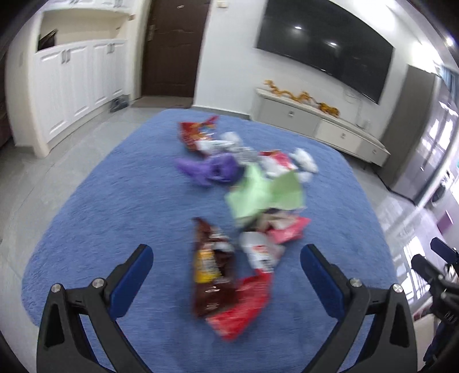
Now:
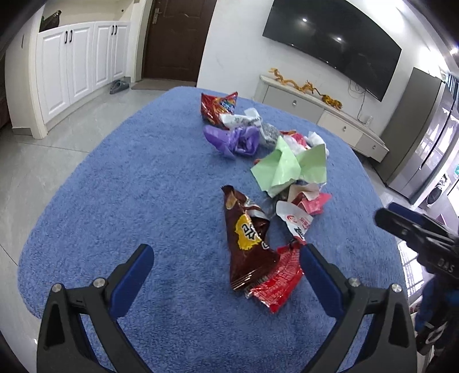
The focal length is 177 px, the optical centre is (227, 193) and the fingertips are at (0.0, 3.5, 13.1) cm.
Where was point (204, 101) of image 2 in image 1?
[181, 129]
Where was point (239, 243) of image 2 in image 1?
[196, 278]
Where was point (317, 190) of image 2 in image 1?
[291, 216]
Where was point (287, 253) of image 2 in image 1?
[251, 283]
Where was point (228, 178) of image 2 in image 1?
[201, 208]
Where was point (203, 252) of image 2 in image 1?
[172, 281]
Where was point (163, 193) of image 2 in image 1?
[140, 224]
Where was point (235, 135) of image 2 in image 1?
[210, 163]
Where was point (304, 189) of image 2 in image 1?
[276, 217]
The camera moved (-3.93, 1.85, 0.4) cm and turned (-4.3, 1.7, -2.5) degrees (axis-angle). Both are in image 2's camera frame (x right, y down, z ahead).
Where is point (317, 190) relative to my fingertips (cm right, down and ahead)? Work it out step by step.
Match in image 1: (291, 216)
Lens distortion: too large to triangulate
Depth by eye ≈ 18.9 cm
Right of the camera ≈ 10.6 cm
Down from the camera ≈ -0.3 cm
From the fingertips = (right, down, depth) - fingertips = (10.6, -0.3, 18.9) - (0.0, 3.5, 13.1) = (10.6, -3.8, 5.8) cm
Is that point where the fingertips would close? no
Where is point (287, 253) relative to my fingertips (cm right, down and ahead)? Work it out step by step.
Match in image 1: (251, 283)
Lens distortion: significant, but it mostly cancels in the depth
Corrected for the turn = (251, 283) rotated by (4.3, -1.7, 2.5) degrees = (241, 267)
Shift in x = 241 - 287 = -46 px
Pixels from centre = 241 - 227 = 14 px
Depth = (focal length × move right - pixels from centre × move ahead) / shift = (177 × (-3.93) - 14 × 0.4) / (-46) = (-695.61 - 5.6) / (-46) = -701.21 / (-46) = 15.2 cm
Right of the camera ≈ 5.6 cm
Down from the camera ≈ 5.7 cm
From the fingertips = (right, down, depth) - fingertips = (5.6, 5.7, 15.2) - (0.0, 3.5, 13.1) = (5.6, 2.2, 2.1) cm
Is that point where the fingertips would close? no
